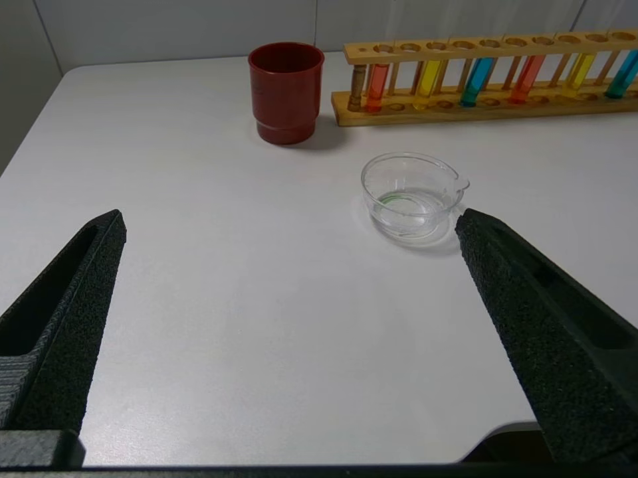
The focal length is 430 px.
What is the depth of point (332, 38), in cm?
65.7
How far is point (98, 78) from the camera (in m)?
0.628
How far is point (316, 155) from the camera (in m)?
0.473
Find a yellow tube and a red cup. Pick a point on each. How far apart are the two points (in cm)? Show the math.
Yellow tube: at (581, 65), depth ≈ 46.9 cm
Red cup: at (283, 115), depth ≈ 46.5 cm
Offset in the image plane ≈ 33.5 cm
Depth offset = 46.9 − 46.5 = 0.4 cm
Distance = √(offset in the image plane² + depth offset²) = √(33.5² + 0.4²) = 33.5 cm
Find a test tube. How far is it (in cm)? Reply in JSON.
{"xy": [626, 74], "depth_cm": 48.1}
